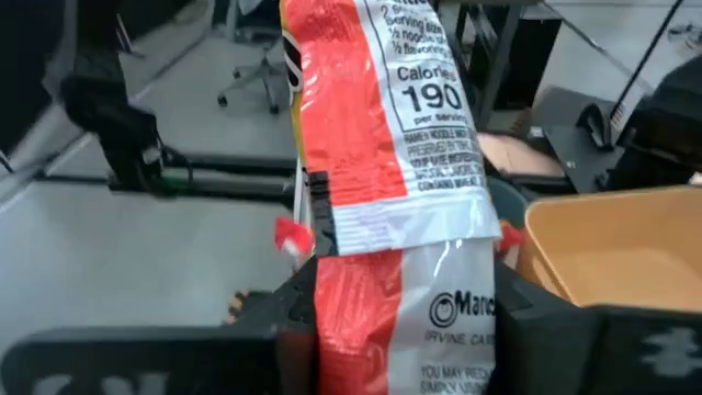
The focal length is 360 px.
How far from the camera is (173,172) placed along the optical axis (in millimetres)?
466

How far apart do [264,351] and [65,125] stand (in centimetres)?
271.9

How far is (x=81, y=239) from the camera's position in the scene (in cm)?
153.1

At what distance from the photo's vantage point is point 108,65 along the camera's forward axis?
15.26 inches

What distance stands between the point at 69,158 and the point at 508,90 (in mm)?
2498

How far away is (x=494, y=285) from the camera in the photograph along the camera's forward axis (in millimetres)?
71

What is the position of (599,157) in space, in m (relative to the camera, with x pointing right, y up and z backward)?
(0.333, 0.055, -0.473)

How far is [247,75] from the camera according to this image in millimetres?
2551

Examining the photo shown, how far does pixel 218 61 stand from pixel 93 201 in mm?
1515

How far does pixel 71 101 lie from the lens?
368mm

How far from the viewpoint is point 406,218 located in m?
0.064

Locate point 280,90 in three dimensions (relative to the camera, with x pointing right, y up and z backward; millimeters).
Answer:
(-478, 726, -2402)

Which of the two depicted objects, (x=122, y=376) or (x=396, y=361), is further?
(x=396, y=361)

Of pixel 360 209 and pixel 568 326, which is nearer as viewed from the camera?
pixel 568 326

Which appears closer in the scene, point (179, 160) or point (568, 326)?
point (568, 326)

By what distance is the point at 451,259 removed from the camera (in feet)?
0.208

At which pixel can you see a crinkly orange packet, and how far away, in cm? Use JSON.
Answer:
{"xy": [383, 164], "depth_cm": 6.7}

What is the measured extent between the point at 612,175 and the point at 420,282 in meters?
0.460
